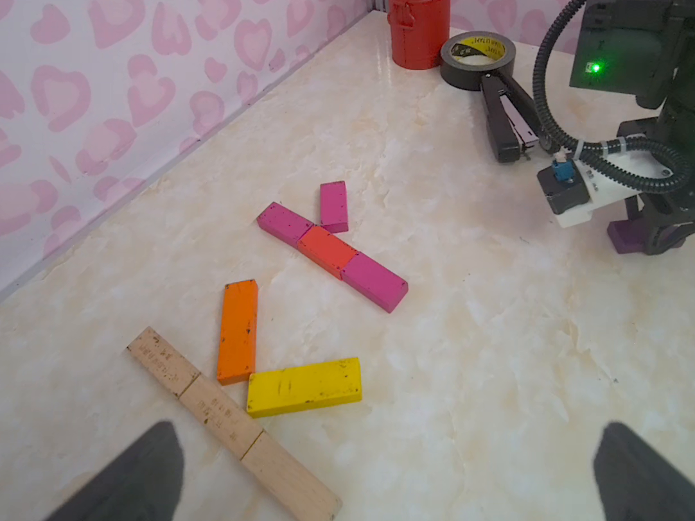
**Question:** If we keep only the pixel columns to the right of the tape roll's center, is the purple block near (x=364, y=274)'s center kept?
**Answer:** No.

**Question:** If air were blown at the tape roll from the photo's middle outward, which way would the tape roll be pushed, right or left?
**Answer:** Right.

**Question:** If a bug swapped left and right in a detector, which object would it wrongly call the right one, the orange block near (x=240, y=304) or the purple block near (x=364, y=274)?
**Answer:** The orange block.

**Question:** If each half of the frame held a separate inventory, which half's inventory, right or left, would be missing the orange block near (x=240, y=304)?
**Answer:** Right.

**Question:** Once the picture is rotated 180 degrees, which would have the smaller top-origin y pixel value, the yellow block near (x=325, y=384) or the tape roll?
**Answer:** The yellow block.

